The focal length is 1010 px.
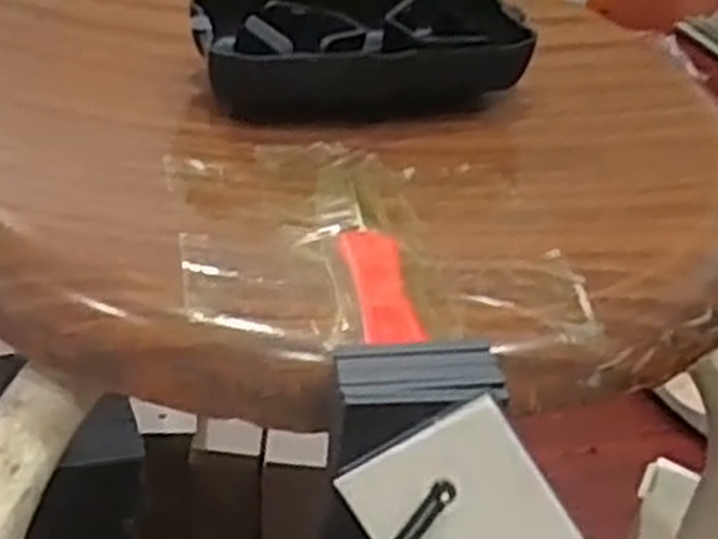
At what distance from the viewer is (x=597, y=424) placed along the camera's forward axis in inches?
24.82

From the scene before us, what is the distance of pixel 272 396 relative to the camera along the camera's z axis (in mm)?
228

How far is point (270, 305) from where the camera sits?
0.234m

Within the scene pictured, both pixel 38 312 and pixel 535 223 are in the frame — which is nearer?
pixel 38 312

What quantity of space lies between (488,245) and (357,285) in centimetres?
5.3

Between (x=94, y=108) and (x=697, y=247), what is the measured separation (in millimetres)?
183

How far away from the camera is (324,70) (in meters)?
0.355

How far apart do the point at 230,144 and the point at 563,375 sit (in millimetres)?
132

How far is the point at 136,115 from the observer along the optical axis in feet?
1.043

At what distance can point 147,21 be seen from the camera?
375 mm

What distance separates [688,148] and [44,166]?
0.207 metres

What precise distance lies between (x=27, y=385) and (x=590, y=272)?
0.483 ft

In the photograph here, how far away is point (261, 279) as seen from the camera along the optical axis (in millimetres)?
243

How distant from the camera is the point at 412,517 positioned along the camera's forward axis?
17.8cm

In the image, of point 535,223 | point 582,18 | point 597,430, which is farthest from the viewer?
point 597,430

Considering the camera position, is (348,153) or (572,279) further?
(348,153)

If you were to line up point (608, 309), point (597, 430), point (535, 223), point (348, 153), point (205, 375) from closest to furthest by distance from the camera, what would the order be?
point (205, 375)
point (608, 309)
point (535, 223)
point (348, 153)
point (597, 430)

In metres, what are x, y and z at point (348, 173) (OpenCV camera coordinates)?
(-0.003, -0.029, 0.312)

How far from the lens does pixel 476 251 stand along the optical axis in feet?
0.901

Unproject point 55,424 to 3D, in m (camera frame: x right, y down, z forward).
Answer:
(-0.076, 0.039, 0.249)

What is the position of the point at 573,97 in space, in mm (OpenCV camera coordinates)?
(75, -60, 365)

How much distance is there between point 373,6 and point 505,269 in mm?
130
